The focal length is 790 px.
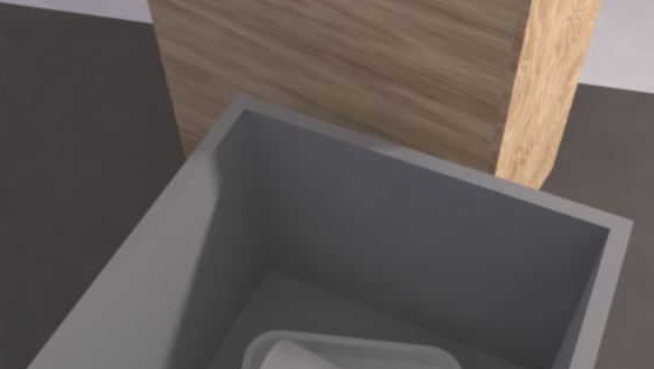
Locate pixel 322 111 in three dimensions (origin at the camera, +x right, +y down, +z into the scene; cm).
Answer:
(-0.4, -6.1, 65.7)

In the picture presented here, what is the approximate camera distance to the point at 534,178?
765 millimetres

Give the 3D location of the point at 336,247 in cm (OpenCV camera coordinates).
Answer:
(0.8, 5.4, 68.3)

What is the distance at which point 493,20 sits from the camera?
0.490m

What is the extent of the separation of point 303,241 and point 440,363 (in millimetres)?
159

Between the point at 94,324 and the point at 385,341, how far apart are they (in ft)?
0.977

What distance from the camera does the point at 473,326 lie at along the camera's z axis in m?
0.678

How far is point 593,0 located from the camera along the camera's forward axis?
63.7 cm

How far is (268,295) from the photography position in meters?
0.745

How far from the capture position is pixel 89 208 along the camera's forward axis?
2.691 ft

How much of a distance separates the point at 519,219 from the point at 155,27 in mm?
374

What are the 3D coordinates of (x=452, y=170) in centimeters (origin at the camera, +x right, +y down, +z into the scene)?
(8.8, -0.9, 55.2)

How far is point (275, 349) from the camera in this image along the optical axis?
2.066 ft

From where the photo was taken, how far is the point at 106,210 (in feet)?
2.682

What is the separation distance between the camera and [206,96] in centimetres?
74.8

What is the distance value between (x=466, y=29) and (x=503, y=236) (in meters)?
0.157

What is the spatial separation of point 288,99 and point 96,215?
268mm
